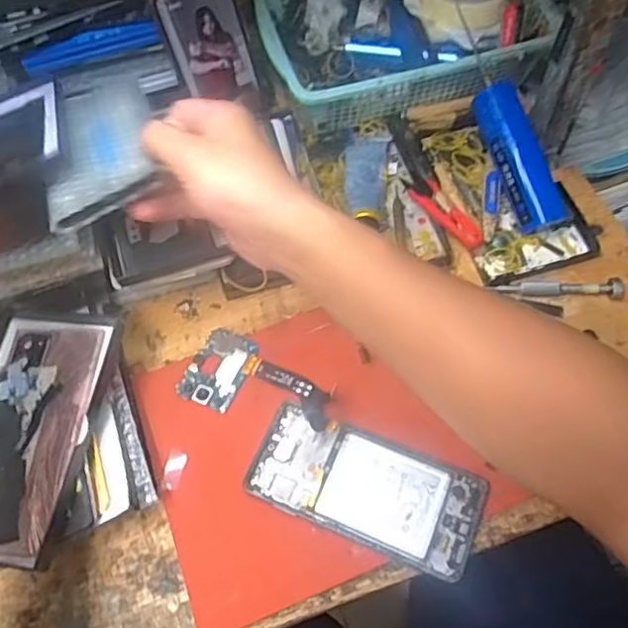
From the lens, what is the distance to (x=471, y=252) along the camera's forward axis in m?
0.518

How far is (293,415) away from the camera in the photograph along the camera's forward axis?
0.460 meters

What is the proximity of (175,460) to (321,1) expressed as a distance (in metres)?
0.466

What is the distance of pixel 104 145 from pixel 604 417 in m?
0.358

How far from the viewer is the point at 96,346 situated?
1.465ft

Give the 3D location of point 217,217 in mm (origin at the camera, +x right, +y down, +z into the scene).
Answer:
(-57, -57, 357)

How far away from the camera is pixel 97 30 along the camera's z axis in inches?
20.40

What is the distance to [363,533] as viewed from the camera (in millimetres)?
411

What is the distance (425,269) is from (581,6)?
26.3cm

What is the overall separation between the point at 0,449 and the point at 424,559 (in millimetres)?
302

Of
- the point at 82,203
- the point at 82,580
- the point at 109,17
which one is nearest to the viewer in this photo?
the point at 82,203

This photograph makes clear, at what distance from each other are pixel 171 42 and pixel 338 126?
0.548ft

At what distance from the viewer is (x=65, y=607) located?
0.410 m

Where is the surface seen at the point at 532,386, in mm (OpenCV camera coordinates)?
(118, 39, 325)

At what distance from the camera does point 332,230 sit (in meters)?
0.339

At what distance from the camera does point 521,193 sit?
50.9 cm

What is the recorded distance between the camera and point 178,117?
15.28 inches

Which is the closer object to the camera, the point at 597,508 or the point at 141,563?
the point at 597,508

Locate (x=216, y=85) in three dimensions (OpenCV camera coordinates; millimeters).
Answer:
(-94, -219, 576)

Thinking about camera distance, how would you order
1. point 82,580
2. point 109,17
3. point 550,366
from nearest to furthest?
1. point 550,366
2. point 82,580
3. point 109,17

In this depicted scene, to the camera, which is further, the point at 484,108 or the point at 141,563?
the point at 484,108

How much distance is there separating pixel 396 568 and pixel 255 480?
0.115 meters
